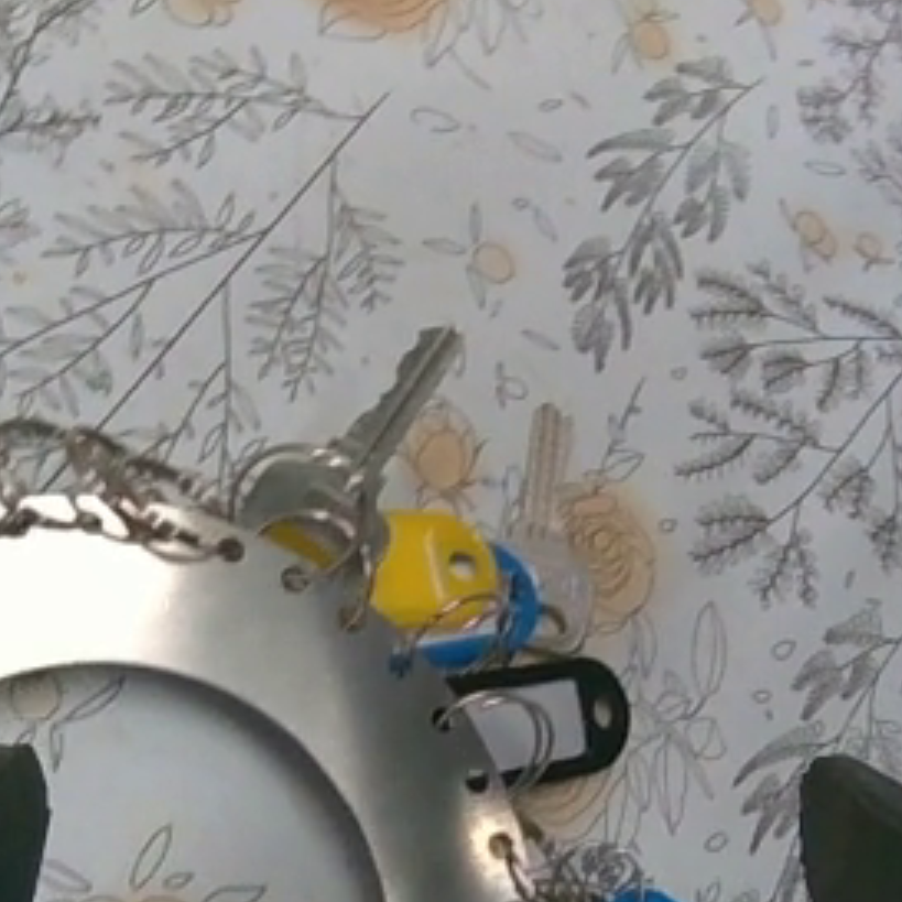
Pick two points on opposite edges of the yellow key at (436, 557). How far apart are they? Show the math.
Actual size: about 2.1 cm
Endpoints: (436, 513), (436, 626)
Size in the image = 626 - 513 = 113 px
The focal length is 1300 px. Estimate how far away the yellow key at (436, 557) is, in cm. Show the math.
Depth = focal length * actual size / size in the image = 1300 * 2.1 / 113 = 24.2 cm
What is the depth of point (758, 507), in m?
0.28
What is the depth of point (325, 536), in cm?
21.8
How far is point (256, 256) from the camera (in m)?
0.24
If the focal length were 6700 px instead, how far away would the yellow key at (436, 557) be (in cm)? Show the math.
Depth = focal length * actual size / size in the image = 6700 * 2.1 / 113 = 124.5 cm
